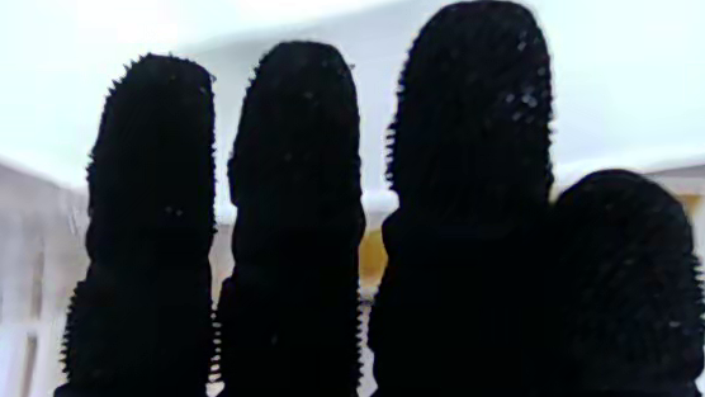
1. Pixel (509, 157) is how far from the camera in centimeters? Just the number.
8.5
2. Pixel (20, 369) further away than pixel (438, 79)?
Yes.
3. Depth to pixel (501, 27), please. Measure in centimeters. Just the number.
8.6
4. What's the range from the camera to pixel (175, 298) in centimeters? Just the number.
9.6
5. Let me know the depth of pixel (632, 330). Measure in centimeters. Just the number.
8.0
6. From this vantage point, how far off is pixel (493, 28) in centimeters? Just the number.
8.6
